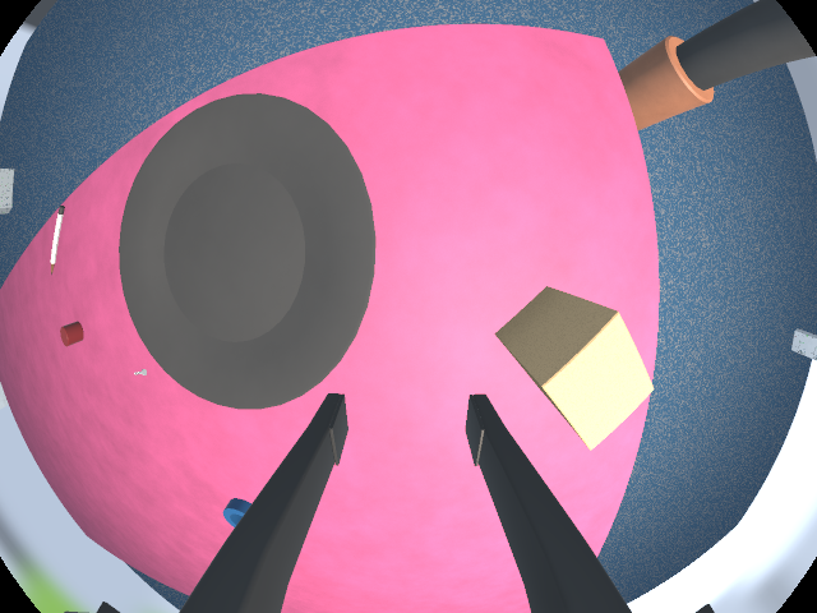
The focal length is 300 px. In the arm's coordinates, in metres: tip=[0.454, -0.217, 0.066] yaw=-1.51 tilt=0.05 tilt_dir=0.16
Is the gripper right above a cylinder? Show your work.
Cylinder: at (75, 333)
Going straight down, the gripper lands at: (407, 336)
Offset right in the picture ≈ -0.438 m
Offset up in the picture ≈ -0.012 m
Picture right, in the arm's axes = (cos(yaw), sin(yaw)) = (cos(-1.51), sin(-1.51)) = (0.061, -0.998)
Picture up, in the arm's axes = (-sin(yaw), cos(yaw)) = (0.998, 0.061)
Move = offset right × picture right + offset up × picture up = -0.438 × (0.061, -0.998) + (-0.012) × (0.998, 0.061) = (-0.039, 0.436) m
Goal = tip + move = (0.454, -0.217) + (-0.039, 0.436) = (0.415, 0.219) m
Length of the move = √((-0.039)² + 0.436²) = 0.438 m
Lined up (within 0.02 m)? 0.438 ≥ 0.02, so no
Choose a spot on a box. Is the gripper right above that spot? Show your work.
Box: at (578, 360)
Going straight down, the gripper lands at: (407, 336)
Offset right in the picture ≈ 0.085 m
Offset up in the picture ≈ 0.015 m, ignoring height (the point only appears below the landing spot because of the viewpoint)
Picture right, in the arm's axes = (cos(yaw), sin(yaw)) = (cos(-1.51), sin(-1.51)) = (0.061, -0.998)
Picture up, in the arm's axes = (-sin(yaw), cos(yaw)) = (0.998, 0.061)
Move = offset right × picture right + offset up × picture up = 0.085 × (0.061, -0.998) + 0.015 × (0.998, 0.061) = (0.020, -0.084) m
Goal = tip + move = (0.454, -0.217) + (0.020, -0.084) = (0.474, -0.301) m
Length of the move = √(0.020² + (-0.084)²) = 0.086 m
Lined up (within 0.02 m)? 0.086 ≥ 0.02, so no
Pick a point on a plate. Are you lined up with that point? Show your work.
Plate: at (248, 250)
Going straight down, the gripper lands at: (407, 336)
Offset right in the picture ≈ -0.125 m
Offset up in the picture ≈ 0.068 m
Picture right, in the arm's axes = (cos(yaw), sin(yaw)) = (cos(-1.51), sin(-1.51)) = (0.061, -0.998)
Picture up, in the arm's axes = (-sin(yaw), cos(yaw)) = (0.998, 0.061)
Move = offset right × picture right + offset up × picture up = -0.125 × (0.061, -0.998) + 0.068 × (0.998, 0.061) = (0.060, 0.129) m
Goal = tip + move = (0.454, -0.217) + (0.060, 0.129) = (0.514, -0.088) m
Length of the move = √(0.060² + 0.129²) = 0.142 m
Lined up (within 0.02 m)? 0.142 ≥ 0.02, so no
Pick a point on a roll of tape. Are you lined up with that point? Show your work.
Roll of tape: at (238, 508)
Going straight down, the gripper lands at: (407, 336)
Offset right in the picture ≈ -0.199 m
Offset up in the picture ≈ -0.216 m
Picture right, in the arm's axes = (cos(yaw), sin(yaw)) = (cos(-1.51), sin(-1.51)) = (0.061, -0.998)
Picture up, in the arm's axes = (-sin(yaw), cos(yaw)) = (0.998, 0.061)
Move = offset right × picture right + offset up × picture up = -0.199 × (0.061, -0.998) + (-0.216) × (0.998, 0.061) = (-0.228, 0.185) m
Goal = tip + move = (0.454, -0.217) + (-0.228, 0.185) = (0.226, -0.032) m
Length of the move = √((-0.228)² + 0.185²) = 0.294 m
Lined up (within 0.02 m)? 0.294 ≥ 0.02, so no
